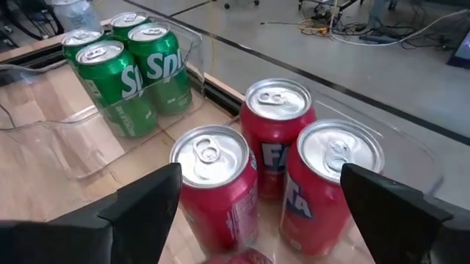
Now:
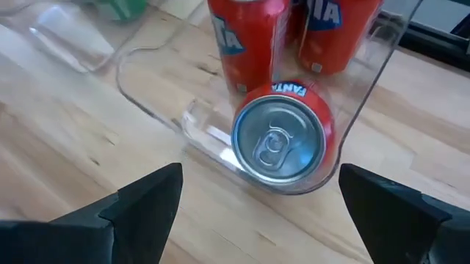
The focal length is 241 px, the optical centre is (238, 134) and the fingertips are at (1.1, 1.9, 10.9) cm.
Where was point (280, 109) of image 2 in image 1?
out of view
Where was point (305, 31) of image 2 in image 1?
[283, 208]
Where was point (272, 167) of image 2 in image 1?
out of view
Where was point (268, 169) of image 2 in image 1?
out of view
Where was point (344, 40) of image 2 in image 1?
[320, 233]
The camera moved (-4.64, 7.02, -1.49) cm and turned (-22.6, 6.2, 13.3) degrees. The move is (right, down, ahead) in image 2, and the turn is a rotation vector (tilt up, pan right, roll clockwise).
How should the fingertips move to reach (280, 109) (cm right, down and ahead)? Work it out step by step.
In image 1: out of view, so can't triangulate
Depth: about 13.3 cm
Right of the camera = (x - centre x) * depth / focal length = (280 - 238) * 13.3 / 241 = 2.3 cm
Down from the camera = (y - centre y) * depth / focal length = (109 - 134) * 13.3 / 241 = -1.4 cm
Offset = (right, down, depth) - fingertips = (2.3, -1.4, 13.3) - (1.1, 1.9, 10.9) = (1.2, -3.3, 2.4) cm
Would closing now pinch that exact spot? no
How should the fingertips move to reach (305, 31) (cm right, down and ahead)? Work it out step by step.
In image 1: (283, 208)
Lens distortion: small
Corrected for the turn = (283, 208) rotated by (22.6, -6.2, -13.3) degrees = (260, 102)
Disparity in y = 102 - 31 = 71 px
Pixels from centre = 102 - 134 = -32 px
Depth = (focal length * move down - pixels from centre * move ahead) / disparity = (241 * 7.02 - (-32) * (-1.49)) / 71 = (1691.82 - 47.68) / 71 = 1644.14 / 71 = 23.2 cm
Right of the camera = (x - centre x) * depth / focal length = (305 - 238) * 23.2 / 241 = 6.4 cm
Down from the camera = (y - centre y) * depth / focal length = (31 - 134) * 23.2 / 241 = -9.9 cm
Offset = (right, down, depth) - fingertips = (6.4, -9.9, 23.2) - (1.1, 1.9, 10.9) = (5.3, -11.8, 12.3) cm
Would closing now pinch that exact spot? no
